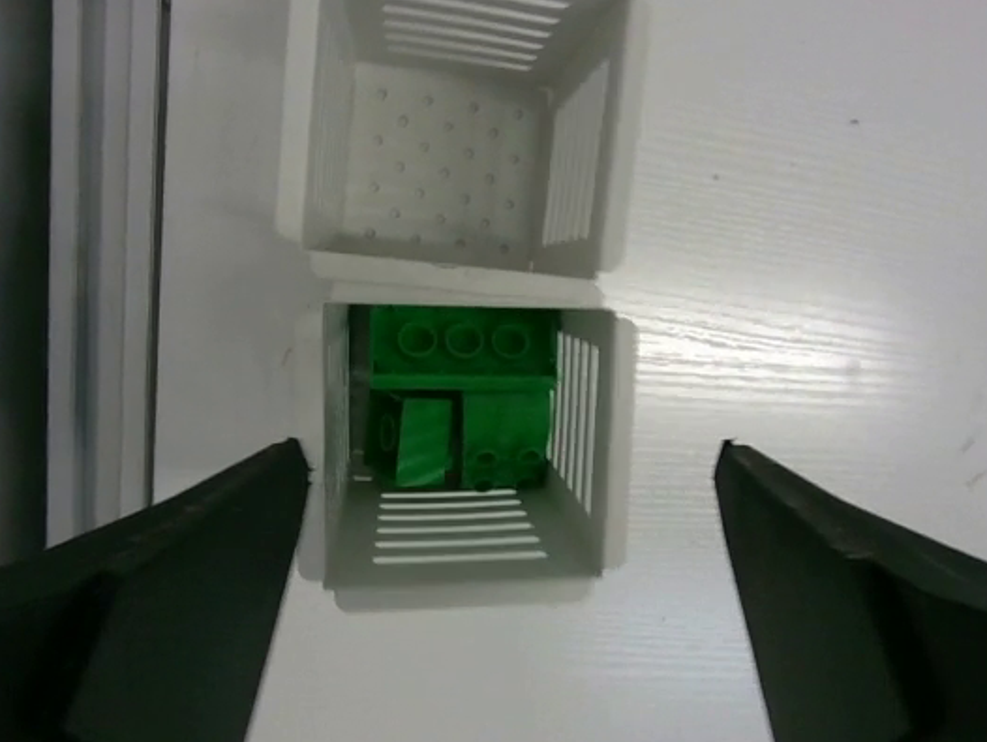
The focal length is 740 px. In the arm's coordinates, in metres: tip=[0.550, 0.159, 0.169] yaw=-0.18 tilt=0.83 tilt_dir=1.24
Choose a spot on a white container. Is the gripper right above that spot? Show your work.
White container: pixel (466, 66)
Where the gripper would land: (471, 404)
Error right in the picture ≈ 0.002 m
Error up in the picture ≈ 0.120 m
Picture right, in the arm's axes = (cos(yaw), sin(yaw)) = (cos(-0.18), sin(-0.18)) = (0.984, -0.179)
Picture up, in the arm's axes = (-sin(yaw), cos(yaw)) = (0.179, 0.984)
Move = error right × picture right + error up × picture up = 0.002 × (0.984, -0.179) + 0.120 × (0.179, 0.984) = (0.023, 0.118) m
Goal = tip + move = (0.550, 0.159) + (0.023, 0.118) = (0.573, 0.277) m
Length of the move = √(0.023² + 0.118²) = 0.120 m
Lined up (within 0.02 m)? 0.120 ≥ 0.02, so no
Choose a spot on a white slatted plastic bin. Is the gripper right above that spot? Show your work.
White slatted plastic bin: pixel (387, 551)
Where the gripper would land: (471, 404)
Error right in the picture ≈ -0.028 m
Error up in the picture ≈ -0.038 m
Picture right, in the arm's axes = (cos(yaw), sin(yaw)) = (cos(-0.18), sin(-0.18)) = (0.984, -0.179)
Picture up, in the arm's axes = (-sin(yaw), cos(yaw)) = (0.179, 0.984)
Move = error right × picture right + error up × picture up = -0.028 × (0.984, -0.179) + (-0.038) × (0.179, 0.984) = (-0.034, -0.032) m
Goal = tip + move = (0.550, 0.159) + (-0.034, -0.032) = (0.516, 0.127) m
Length of the move = √((-0.034)² + (-0.032)²) = 0.047 m
Lined up (within 0.02 m)? 0.047 ≥ 0.02, so no
